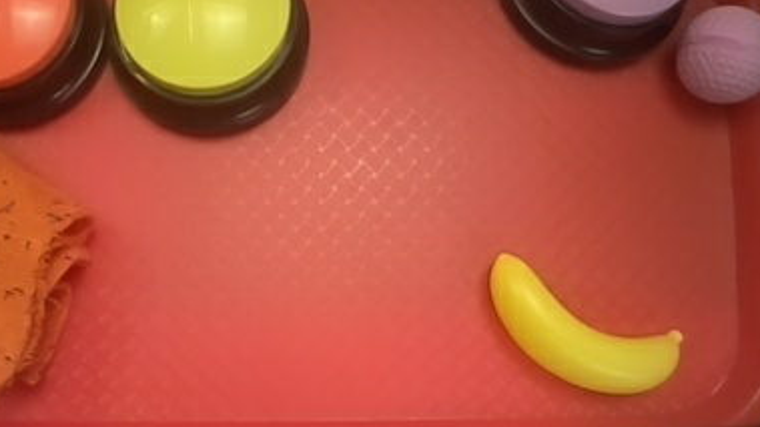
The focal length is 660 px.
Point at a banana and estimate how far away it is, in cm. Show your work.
Position in the image: (582, 335)
Endpoints: (492, 296), (668, 378)
Apparent span = √((668 - 492)² + (378 - 296)²) = 194 px
Physical span ≈ 9.1 cm
Depth = focal length · physical span / apparent span = 660 · 9.1 / 194 = 31.0 cm
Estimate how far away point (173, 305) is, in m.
0.31
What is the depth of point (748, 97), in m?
0.30
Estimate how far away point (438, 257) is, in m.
0.32
